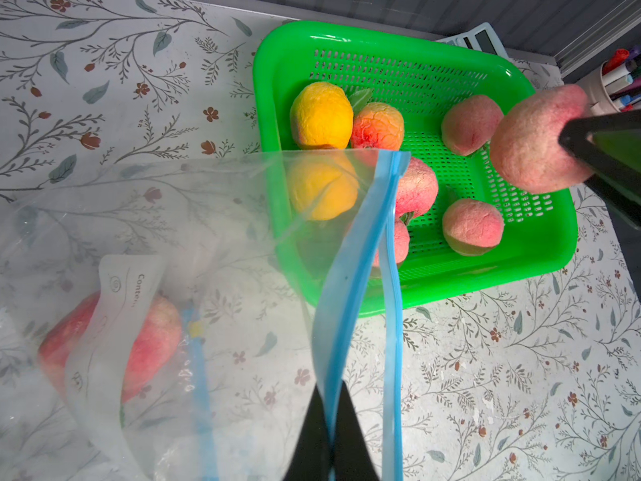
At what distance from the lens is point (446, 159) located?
1.297 feet

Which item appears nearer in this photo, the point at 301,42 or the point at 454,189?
the point at 301,42

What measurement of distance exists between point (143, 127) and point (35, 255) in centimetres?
14.5

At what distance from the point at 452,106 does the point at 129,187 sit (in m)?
0.406

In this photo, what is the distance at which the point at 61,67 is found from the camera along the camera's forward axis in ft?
0.926

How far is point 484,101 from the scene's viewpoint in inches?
13.37

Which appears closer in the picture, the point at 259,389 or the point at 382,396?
the point at 259,389

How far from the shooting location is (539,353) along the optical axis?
0.387 m

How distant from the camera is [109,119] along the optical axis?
11.22 inches

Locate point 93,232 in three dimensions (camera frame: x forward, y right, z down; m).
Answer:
(0.263, -0.211, -0.007)

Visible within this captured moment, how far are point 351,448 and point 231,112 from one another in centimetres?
34.0

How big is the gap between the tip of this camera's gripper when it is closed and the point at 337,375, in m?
0.019

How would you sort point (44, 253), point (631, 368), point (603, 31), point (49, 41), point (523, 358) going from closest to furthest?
point (44, 253)
point (49, 41)
point (523, 358)
point (631, 368)
point (603, 31)

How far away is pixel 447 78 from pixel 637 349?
56.1cm

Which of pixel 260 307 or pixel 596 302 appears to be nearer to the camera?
pixel 260 307

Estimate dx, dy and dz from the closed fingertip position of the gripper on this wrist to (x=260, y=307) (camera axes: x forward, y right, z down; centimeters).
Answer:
(18.3, -6.5, 1.3)

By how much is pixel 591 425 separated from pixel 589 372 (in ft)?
0.235

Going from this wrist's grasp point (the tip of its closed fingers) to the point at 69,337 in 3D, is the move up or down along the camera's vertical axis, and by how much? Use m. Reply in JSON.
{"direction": "down", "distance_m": 0.028}

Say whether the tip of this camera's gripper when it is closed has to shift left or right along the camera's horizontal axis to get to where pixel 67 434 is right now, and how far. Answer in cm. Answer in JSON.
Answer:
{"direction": "left", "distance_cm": 20.9}

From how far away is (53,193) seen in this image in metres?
0.259

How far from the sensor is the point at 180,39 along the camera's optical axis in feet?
1.064

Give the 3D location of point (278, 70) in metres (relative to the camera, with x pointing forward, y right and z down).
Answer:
(0.251, -0.038, -0.147)

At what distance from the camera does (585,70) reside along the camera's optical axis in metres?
0.560

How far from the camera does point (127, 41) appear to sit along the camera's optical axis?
0.306 m

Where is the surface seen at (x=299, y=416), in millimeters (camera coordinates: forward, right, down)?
(263, -19, 160)

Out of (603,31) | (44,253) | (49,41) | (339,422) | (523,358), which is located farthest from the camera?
(603,31)
